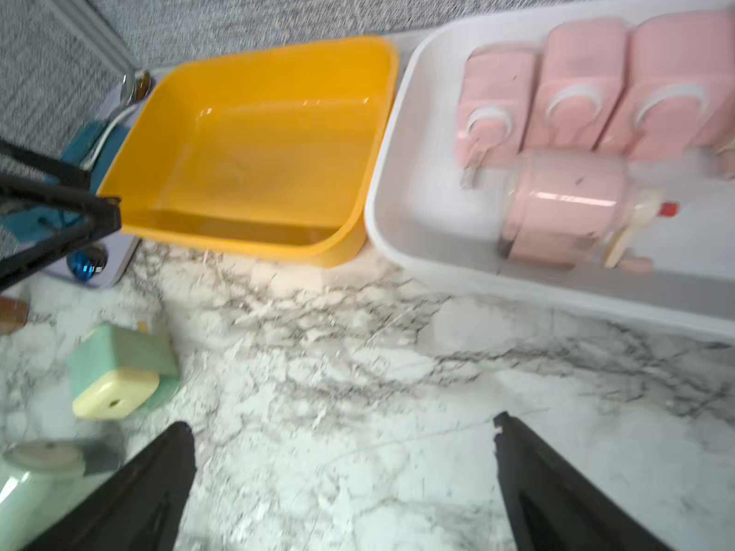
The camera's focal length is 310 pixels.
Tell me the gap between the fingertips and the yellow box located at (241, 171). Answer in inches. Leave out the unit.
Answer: 16.2
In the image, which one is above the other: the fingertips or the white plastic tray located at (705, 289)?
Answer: The white plastic tray located at (705, 289).
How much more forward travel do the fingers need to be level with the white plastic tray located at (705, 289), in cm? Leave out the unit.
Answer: 13.3
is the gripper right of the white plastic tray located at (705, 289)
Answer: No.
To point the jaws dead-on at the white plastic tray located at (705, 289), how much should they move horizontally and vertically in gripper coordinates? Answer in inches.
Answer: 10.2 to the right; 1.1 down
